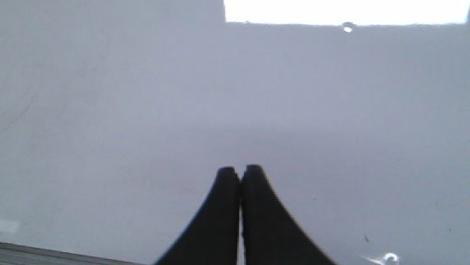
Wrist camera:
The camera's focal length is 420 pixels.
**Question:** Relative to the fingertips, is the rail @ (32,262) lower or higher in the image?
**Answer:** lower

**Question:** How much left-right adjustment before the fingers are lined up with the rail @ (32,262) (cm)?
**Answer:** left: 9.6 cm

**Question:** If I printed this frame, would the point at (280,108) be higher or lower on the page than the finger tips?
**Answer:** higher

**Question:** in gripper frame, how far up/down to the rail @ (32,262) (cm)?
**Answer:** down: 7.6 cm

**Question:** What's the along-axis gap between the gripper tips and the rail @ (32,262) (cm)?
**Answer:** roughly 5.7 cm

